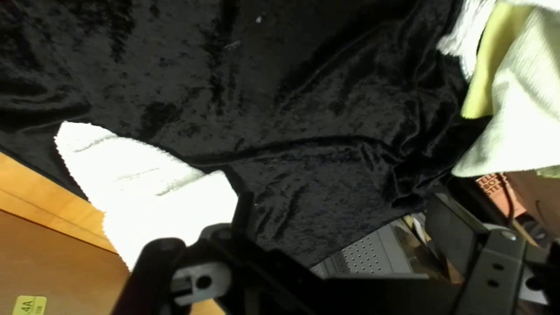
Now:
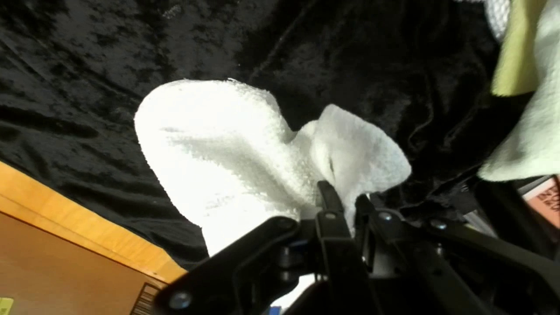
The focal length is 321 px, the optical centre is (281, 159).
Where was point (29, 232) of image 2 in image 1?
[45, 234]
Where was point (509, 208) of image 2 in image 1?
[471, 197]
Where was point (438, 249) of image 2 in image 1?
on the gripper
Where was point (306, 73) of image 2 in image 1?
[330, 96]
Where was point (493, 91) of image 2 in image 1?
[462, 114]
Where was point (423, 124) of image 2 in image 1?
[411, 136]
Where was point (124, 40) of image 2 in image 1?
[183, 64]
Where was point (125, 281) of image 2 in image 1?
hidden
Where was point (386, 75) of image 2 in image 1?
[389, 100]
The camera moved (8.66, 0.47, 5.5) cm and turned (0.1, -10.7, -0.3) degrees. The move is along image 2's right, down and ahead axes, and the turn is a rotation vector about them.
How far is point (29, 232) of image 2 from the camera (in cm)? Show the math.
Match in image 1: (45, 234)
Lens distortion: small
Corrected for the turn = (45, 234) rotated by (-0.1, 10.7, 0.3) degrees = (127, 226)
Parallax in x = 127 - 29 = 98 px
Pixels from centre = 127 - 281 = -154 px
Depth = (focal length * move right - pixels from centre * move ahead) / parallax = (321 * 8.66 - (-154) * 5.5) / 98 = (2779.86 - (-847)) / 98 = 3626.86 / 98 = 37.0 cm
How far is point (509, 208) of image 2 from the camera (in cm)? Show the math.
Match in image 1: (471, 197)
Lens distortion: small
Corrected for the turn = (471, 197) rotated by (-0.1, 10.7, 0.3) degrees = (563, 204)
Parallax in x = 563 - 509 = 54 px
Pixels from centre = 563 - 281 = 282 px
Depth = (focal length * move right - pixels from centre * move ahead) / parallax = (321 * 8.66 - 282 * 5.5) / 54 = (2779.86 - 1551) / 54 = 1228.86 / 54 = 22.8 cm
